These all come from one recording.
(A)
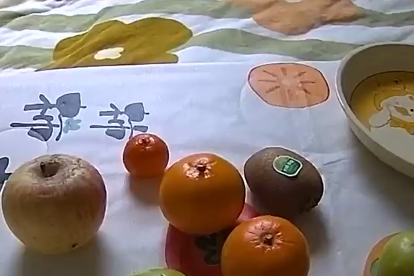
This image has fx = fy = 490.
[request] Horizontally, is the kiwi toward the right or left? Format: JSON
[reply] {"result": "right"}
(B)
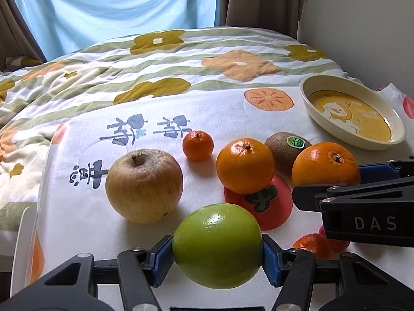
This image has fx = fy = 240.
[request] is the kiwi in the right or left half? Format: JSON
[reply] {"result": "right"}
